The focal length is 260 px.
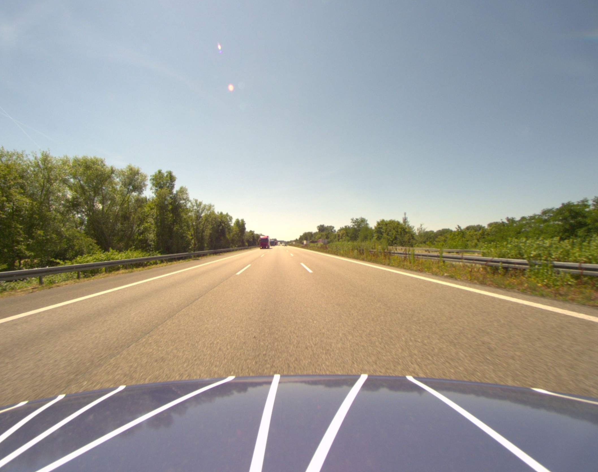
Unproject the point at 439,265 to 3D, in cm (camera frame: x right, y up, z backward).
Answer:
(682, -146, -1330)

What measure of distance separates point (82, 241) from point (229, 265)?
11652 mm

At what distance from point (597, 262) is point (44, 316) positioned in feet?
46.1

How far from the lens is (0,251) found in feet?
42.1

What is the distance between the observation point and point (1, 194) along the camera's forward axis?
526 inches

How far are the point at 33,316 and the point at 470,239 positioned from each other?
184ft

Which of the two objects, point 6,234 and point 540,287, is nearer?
point 540,287

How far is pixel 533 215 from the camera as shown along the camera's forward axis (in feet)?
120

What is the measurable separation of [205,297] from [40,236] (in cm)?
1492

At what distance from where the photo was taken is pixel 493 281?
361 inches

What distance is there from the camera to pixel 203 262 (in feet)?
74.9

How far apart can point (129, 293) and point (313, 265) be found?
37.8ft

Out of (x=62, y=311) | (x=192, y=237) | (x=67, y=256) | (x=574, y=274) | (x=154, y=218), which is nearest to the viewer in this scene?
(x=62, y=311)

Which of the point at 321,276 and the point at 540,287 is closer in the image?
the point at 540,287

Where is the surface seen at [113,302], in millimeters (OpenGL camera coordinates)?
(-5654, -2019, -7292)

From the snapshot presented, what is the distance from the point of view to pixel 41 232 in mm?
15698

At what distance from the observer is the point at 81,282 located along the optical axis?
37.2ft

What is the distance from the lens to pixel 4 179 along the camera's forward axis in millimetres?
13818

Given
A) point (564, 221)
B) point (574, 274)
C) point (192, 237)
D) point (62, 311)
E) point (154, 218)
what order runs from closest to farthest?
point (62, 311) < point (574, 274) < point (154, 218) < point (564, 221) < point (192, 237)

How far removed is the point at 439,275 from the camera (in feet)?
38.0

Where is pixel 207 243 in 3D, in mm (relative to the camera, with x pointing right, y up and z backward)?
(-17106, -1349, -46306)

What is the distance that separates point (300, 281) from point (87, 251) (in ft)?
58.8

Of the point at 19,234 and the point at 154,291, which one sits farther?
the point at 19,234
